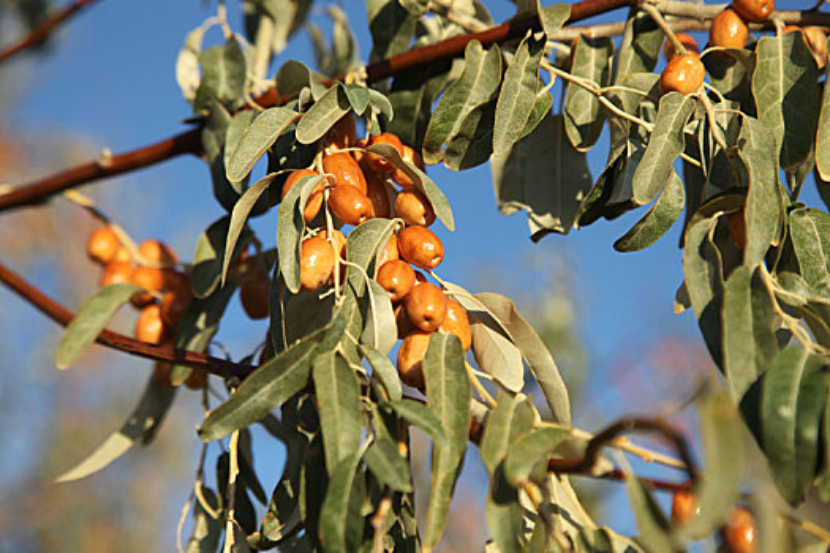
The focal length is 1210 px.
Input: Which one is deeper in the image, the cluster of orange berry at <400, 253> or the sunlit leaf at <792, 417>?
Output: the cluster of orange berry
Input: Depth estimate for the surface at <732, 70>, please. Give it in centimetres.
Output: 33.6 cm
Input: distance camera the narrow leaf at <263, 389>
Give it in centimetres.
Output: 26.3 cm
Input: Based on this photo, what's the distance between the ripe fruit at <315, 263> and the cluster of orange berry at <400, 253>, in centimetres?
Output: 2.5 cm
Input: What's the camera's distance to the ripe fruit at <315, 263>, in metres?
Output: 0.286 m
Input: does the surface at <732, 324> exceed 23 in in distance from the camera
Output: no
